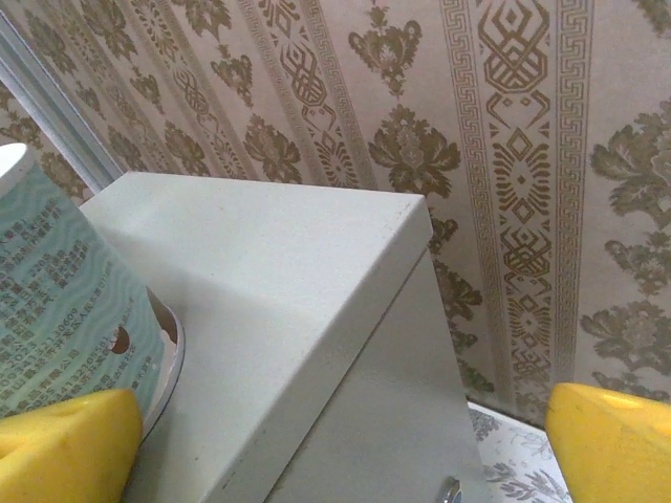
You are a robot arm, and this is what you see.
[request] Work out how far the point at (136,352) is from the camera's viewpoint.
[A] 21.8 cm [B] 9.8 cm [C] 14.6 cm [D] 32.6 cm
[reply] B
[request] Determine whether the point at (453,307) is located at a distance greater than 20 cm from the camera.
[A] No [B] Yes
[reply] B
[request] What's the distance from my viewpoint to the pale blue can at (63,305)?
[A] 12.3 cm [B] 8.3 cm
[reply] B
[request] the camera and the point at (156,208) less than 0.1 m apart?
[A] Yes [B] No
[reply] B
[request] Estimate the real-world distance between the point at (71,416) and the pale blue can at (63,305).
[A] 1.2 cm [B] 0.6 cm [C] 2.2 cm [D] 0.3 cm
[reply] C
